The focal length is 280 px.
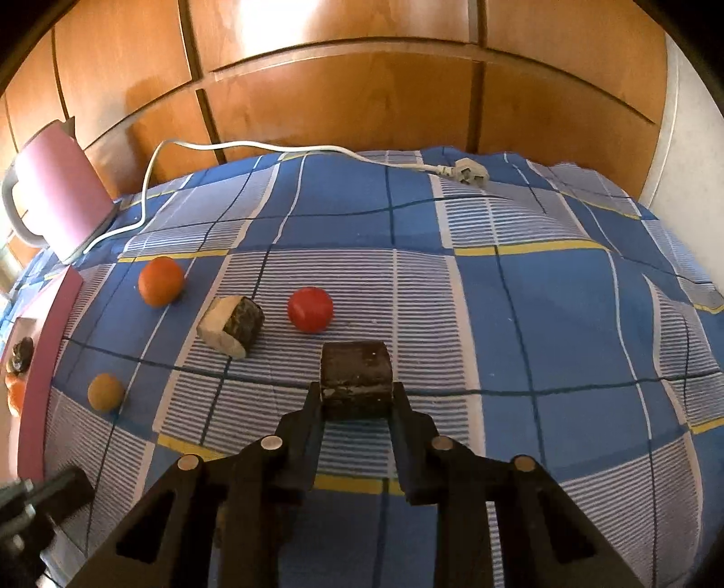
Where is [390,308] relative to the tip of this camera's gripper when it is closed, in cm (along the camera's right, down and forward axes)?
(1.9, -4.1, 3.2)

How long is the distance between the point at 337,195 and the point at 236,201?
0.116 meters

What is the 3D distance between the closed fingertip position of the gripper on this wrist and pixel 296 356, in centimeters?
4.0

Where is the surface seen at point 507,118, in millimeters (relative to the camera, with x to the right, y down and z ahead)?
(207, -268, 266)

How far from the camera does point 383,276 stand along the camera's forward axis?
0.582 feet

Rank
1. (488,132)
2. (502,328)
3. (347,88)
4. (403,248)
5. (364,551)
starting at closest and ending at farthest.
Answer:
1. (364,551)
2. (502,328)
3. (403,248)
4. (347,88)
5. (488,132)

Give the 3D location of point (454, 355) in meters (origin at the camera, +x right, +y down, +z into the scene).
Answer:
(0.051, 0.021, 0.138)

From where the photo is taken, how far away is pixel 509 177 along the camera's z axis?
0.263 meters

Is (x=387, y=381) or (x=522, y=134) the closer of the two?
(x=387, y=381)

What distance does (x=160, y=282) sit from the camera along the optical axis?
0.162 meters

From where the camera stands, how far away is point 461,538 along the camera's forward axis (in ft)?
0.140

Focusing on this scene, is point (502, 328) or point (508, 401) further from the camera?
point (502, 328)

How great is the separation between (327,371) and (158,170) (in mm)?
507

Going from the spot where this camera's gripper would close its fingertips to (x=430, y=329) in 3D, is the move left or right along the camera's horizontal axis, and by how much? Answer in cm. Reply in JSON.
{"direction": "right", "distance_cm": 4.0}

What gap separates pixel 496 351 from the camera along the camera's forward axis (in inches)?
5.39

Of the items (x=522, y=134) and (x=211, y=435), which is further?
(x=522, y=134)

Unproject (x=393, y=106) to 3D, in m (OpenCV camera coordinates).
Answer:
(0.049, -0.271, 0.285)

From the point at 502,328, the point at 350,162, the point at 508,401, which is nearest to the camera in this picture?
the point at 508,401

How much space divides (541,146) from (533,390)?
1.230 feet

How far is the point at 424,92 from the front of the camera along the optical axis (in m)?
0.263

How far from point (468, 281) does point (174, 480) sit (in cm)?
18.1

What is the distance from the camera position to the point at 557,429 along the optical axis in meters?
0.105

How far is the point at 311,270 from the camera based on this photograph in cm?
18.6

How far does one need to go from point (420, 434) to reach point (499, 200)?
183 millimetres

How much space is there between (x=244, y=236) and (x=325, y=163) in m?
0.115

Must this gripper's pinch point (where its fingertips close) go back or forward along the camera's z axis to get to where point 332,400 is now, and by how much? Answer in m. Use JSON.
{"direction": "back", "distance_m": 0.024}

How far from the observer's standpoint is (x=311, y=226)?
0.217m
